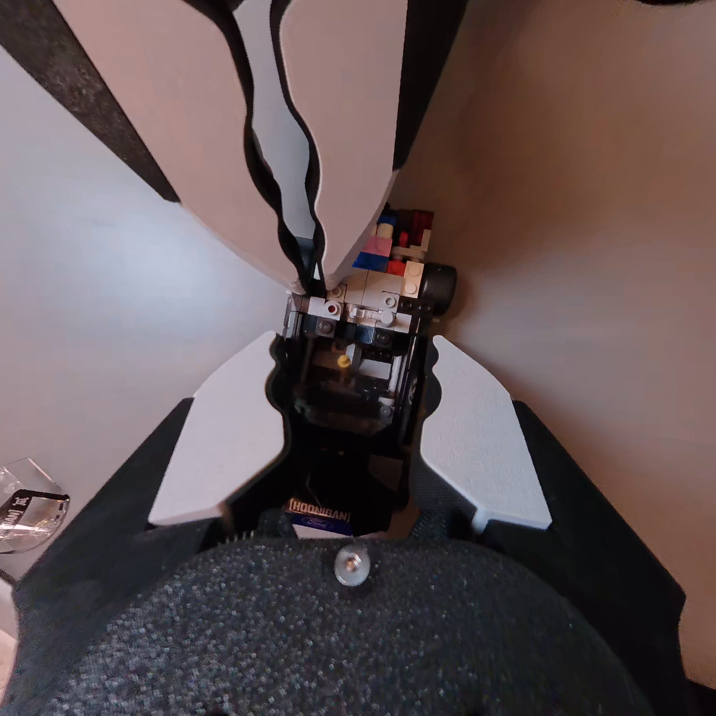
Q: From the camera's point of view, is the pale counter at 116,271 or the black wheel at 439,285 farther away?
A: It's the pale counter.
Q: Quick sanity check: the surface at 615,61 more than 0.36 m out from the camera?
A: No
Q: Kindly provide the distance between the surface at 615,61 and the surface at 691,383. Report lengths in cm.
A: The distance is about 16.6 cm.
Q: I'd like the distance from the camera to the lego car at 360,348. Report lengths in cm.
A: Roughly 14.4 cm.
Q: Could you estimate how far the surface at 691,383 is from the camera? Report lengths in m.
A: It's roughly 0.156 m from the lens.
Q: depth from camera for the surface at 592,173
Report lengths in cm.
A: Close to 15.2 cm.
